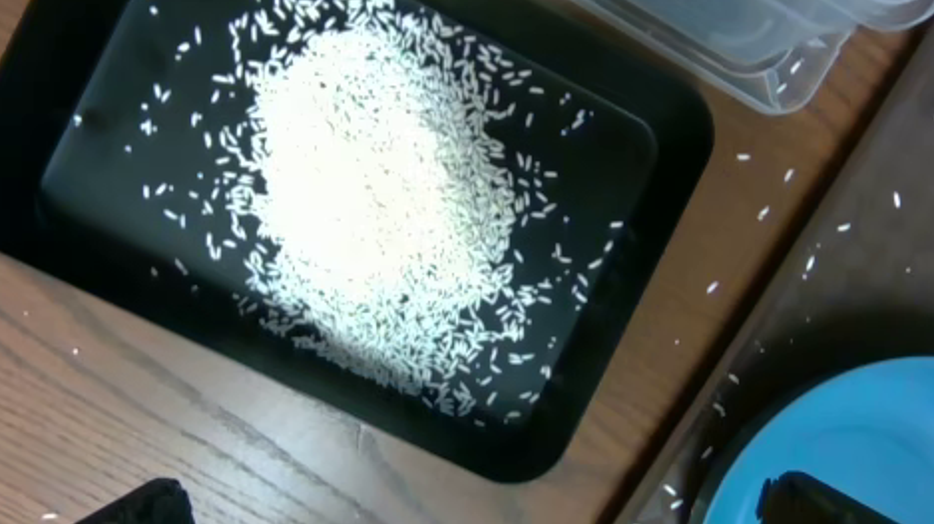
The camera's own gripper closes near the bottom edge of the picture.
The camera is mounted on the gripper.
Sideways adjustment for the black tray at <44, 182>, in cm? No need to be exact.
Close to 19 cm left.
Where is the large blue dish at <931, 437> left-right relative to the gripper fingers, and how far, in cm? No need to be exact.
That's 23 cm right.
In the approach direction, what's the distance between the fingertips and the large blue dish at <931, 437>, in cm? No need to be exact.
18 cm forward.
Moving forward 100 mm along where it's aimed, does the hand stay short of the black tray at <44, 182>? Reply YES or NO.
YES
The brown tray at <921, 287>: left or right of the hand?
Hmm, right.
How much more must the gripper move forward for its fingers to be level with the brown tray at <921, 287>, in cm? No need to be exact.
22 cm more.
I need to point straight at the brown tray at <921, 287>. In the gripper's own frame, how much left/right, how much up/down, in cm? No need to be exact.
It's 22 cm right and 7 cm down.
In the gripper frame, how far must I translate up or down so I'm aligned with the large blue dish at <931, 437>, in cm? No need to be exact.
It's 14 cm down.
